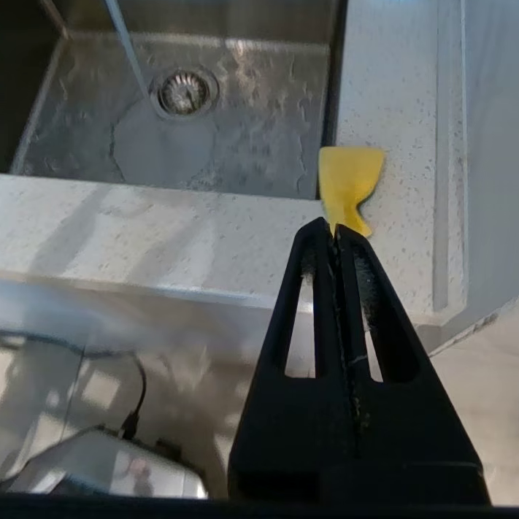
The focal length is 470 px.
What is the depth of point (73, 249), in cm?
44.6
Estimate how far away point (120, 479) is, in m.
0.889
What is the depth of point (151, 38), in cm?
78.3
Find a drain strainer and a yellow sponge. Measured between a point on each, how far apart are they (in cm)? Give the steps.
Drain strainer: pixel (185, 89), depth ≈ 76.5 cm
Yellow sponge: pixel (351, 163), depth ≈ 46.5 cm
Difference in the image plane ≈ 29.4 cm
Depth difference = 76.5 - 46.5 = 30.0 cm
Total distance = √(difference in the image plane² + depth difference²) = √(29.4² + 30.0²) = 42.0 cm
